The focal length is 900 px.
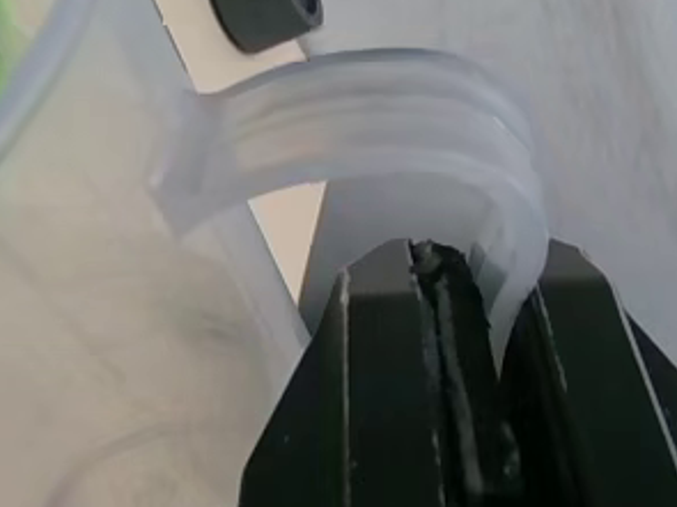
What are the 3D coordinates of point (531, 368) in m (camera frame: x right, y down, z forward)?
(0.014, 0.008, 0.065)

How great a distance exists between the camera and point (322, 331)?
0.224 ft

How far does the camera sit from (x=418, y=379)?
6.3 cm

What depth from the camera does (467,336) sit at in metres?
0.070

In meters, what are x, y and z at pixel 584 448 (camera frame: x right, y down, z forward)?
(0.017, 0.013, 0.059)

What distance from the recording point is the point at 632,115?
2.309 feet

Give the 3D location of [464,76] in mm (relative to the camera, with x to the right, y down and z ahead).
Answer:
(11, -15, 76)

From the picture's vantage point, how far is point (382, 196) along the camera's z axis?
81mm

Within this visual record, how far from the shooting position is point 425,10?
669 mm

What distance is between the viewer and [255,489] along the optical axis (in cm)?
6.2

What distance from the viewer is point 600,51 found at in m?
0.674

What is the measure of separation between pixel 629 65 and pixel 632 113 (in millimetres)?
43

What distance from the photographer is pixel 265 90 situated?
80mm
